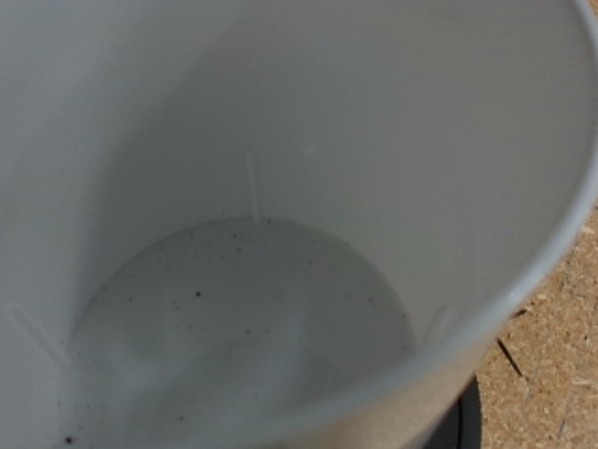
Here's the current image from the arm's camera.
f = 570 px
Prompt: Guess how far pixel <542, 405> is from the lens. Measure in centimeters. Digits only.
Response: 16.7

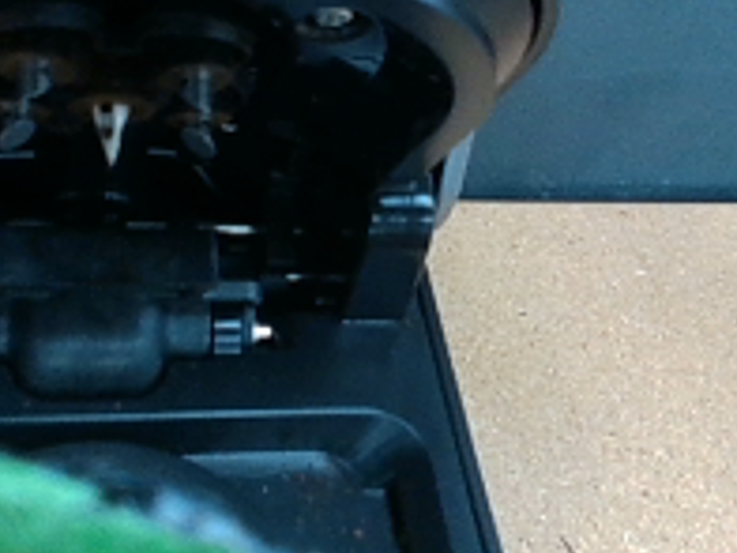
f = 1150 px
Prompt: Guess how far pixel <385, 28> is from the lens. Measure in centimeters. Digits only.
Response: 12.8

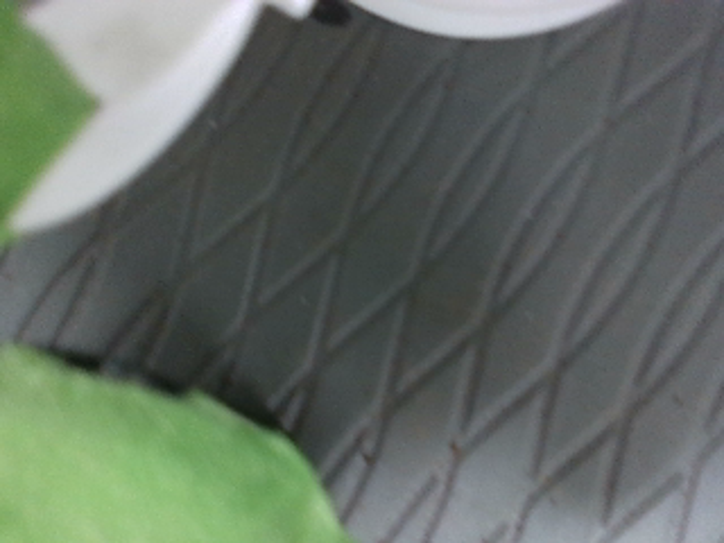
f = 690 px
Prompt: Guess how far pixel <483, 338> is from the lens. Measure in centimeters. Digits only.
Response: 8.6

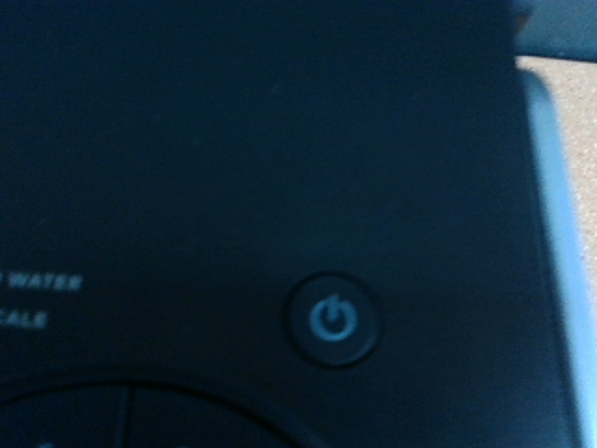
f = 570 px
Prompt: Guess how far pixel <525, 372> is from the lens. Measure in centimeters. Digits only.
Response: 7.5

